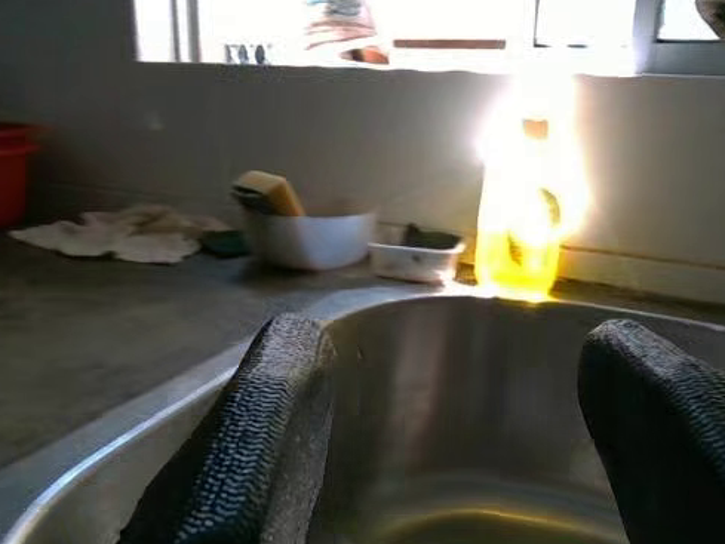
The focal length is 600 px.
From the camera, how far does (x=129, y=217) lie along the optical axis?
0.75 m

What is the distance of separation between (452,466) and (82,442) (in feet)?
1.14

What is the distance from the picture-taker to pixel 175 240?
654 millimetres

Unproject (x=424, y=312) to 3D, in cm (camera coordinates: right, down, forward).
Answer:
(5.4, 3.5, 51.5)

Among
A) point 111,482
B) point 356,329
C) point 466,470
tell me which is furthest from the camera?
point 466,470

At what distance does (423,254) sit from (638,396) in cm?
45.9

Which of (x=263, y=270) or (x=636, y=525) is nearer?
(x=636, y=525)

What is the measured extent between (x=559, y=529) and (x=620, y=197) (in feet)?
0.99

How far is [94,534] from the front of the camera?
25.5 centimetres

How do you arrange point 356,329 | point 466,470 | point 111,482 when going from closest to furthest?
point 111,482, point 356,329, point 466,470

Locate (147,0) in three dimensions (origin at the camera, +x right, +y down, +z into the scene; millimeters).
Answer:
(-261, -330, 762)

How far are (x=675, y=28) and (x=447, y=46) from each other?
1.296 ft

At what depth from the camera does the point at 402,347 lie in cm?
50.4

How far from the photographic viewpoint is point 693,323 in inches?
18.57

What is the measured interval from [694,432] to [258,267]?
54.3 centimetres

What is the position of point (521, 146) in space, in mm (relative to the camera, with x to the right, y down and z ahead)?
(144, -114, 538)

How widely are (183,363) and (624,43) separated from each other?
49.3cm

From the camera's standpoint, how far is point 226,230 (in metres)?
0.70

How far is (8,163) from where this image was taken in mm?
708

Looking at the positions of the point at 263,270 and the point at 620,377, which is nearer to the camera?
the point at 620,377

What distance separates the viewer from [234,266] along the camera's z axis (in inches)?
23.43

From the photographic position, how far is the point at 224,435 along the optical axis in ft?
0.21

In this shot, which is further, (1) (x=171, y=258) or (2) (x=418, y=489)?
(1) (x=171, y=258)
